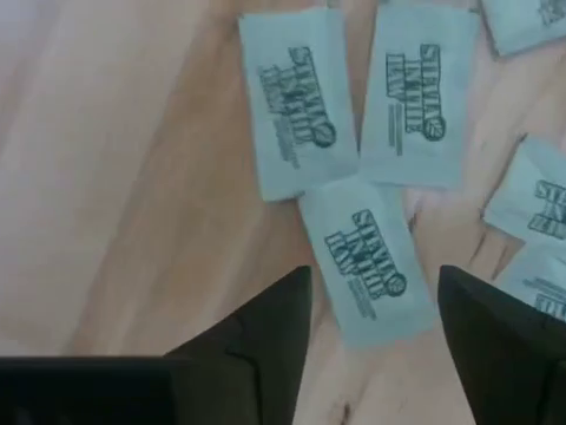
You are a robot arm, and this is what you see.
Question: How far should the hand move laterally to line up with the pale green packet at pixel (293, 41)?
Answer: 2.6 centimetres left

Question: To center the gripper on the light green packet at pixel (426, 33), go left or right?
Answer: right

Question: depth from camera for the pale green packet at pixel (293, 41)
Answer: around 12.8 centimetres

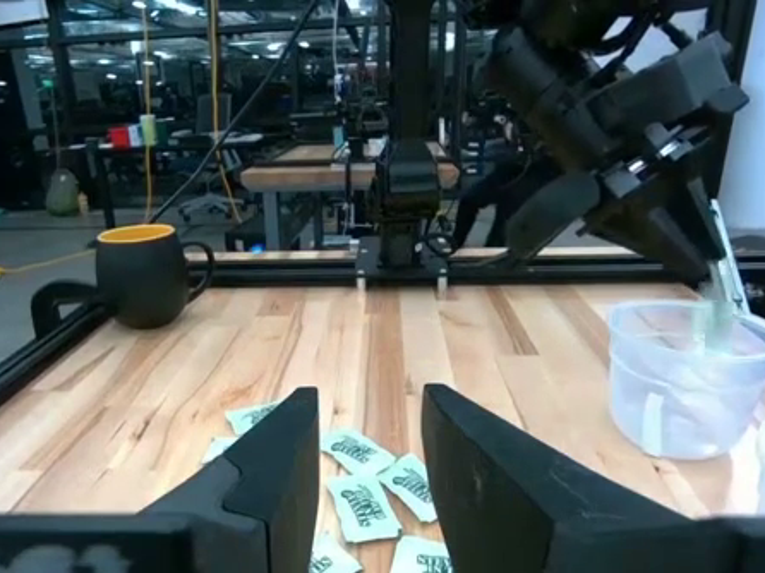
Question: depth from camera for the pale packet at pixel (364, 512)
Answer: around 34.4 centimetres

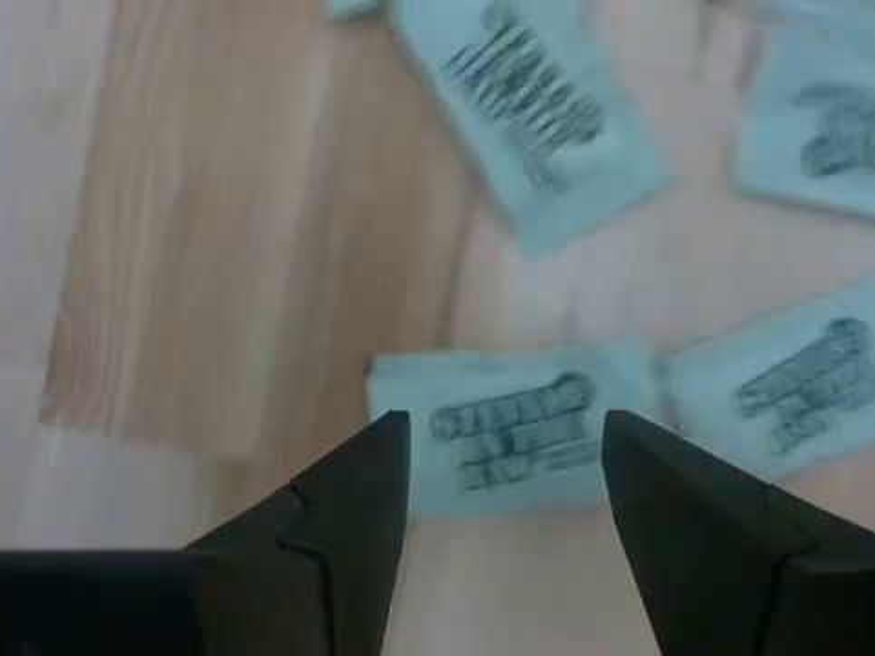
Question: depth from camera for the pale green packet at pixel (536, 102)
Answer: around 12.4 centimetres

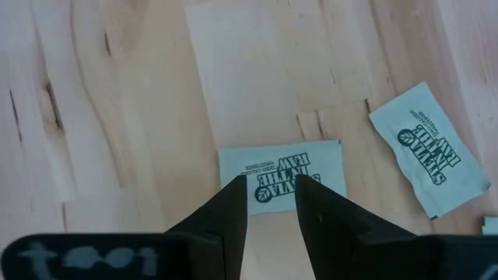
Question: depth from camera for the green-and-white packet at pixel (272, 164)
Answer: around 12.8 centimetres

